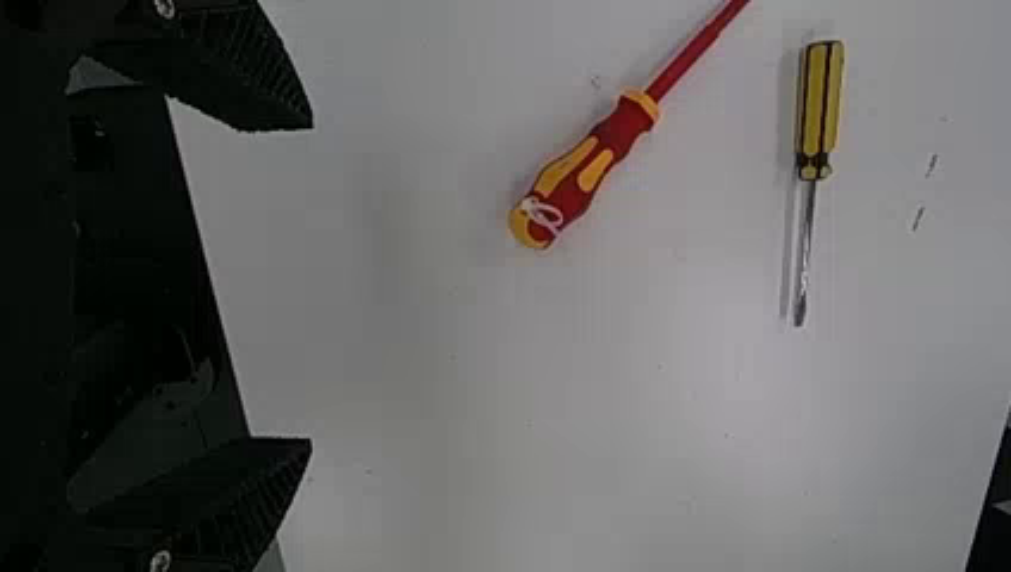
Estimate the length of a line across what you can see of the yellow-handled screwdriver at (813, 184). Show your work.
Real span ≈ 17.6 cm
Edge pixels: (804, 321), (824, 43)
Span in the image = sqrt((824 - 804)^2 + (321 - 43)^2) = 279 px
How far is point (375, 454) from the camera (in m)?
0.316
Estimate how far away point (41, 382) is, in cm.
8.2
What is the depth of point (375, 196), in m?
0.272
